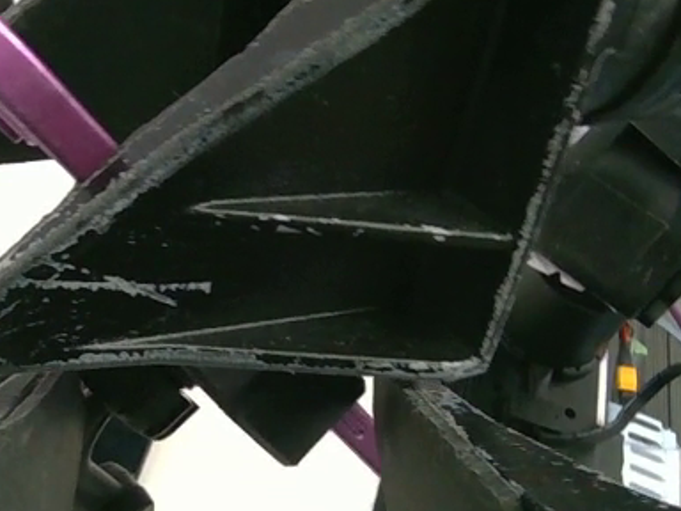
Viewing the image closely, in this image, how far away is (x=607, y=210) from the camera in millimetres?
341

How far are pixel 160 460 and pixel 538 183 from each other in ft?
0.949

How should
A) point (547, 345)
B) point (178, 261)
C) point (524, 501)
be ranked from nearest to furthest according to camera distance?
point (524, 501) < point (178, 261) < point (547, 345)

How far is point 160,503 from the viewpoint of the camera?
34.0 cm

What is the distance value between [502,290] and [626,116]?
81mm

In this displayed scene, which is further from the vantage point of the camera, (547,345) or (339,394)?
(547,345)

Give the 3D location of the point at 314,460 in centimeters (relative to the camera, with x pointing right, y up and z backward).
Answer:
(-1.4, -9.9, -37.2)

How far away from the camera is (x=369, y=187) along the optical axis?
11.4 centimetres

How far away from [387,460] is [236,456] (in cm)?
24.6

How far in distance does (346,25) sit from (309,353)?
0.046 metres

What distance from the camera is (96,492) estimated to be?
0.185 meters

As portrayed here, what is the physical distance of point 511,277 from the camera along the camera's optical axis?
11.4cm

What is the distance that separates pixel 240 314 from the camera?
11.1cm

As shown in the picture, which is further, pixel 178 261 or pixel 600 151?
pixel 600 151

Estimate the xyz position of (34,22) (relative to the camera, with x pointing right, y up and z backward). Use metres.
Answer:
(-0.063, 0.048, -0.153)

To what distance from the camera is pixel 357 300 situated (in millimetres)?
120

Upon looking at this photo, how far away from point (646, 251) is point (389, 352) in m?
0.250

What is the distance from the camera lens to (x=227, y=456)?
363 mm

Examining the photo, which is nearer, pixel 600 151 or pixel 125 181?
pixel 125 181

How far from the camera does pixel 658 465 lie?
1.359 ft

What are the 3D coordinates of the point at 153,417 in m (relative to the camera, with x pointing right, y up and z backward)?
(-0.035, -0.030, -0.138)

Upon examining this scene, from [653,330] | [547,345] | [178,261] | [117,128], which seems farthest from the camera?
[653,330]

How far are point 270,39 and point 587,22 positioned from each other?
3.9cm
